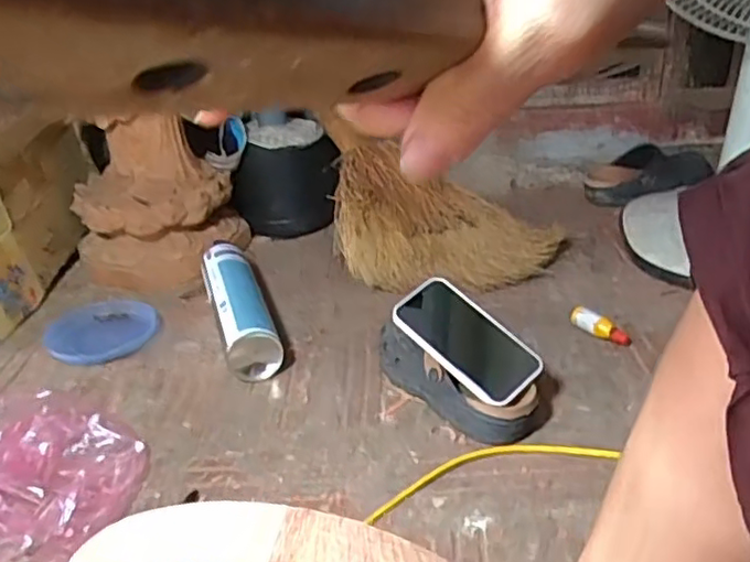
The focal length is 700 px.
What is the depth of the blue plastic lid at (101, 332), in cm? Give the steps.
Opposite edges: (46, 348), (158, 315)
Physical span parallel to the image plane ≈ 15.0 cm
Span in pixels = √((158 - 46)² + (348 - 315)²) = 117 px
Depth = focal length × physical span / span in pixels = 700 × 15.0 / 117 = 89.7 cm
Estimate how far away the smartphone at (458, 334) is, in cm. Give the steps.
Opposite edges: (409, 293), (524, 391)
Physical span parallel to the image plane ≈ 15.0 cm
Span in pixels = √((524 - 409)² + (391 - 293)²) = 151 px
Depth = focal length × physical span / span in pixels = 700 × 15.0 / 151 = 69.5 cm
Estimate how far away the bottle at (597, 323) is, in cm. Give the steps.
Opposite edges: (570, 312), (631, 342)
Physical span parallel to the image plane ≈ 8.0 cm
Span in pixels = √((631 - 570)² + (342 - 312)²) = 68 px
Depth = focal length × physical span / span in pixels = 700 × 8.0 / 68 = 82.4 cm
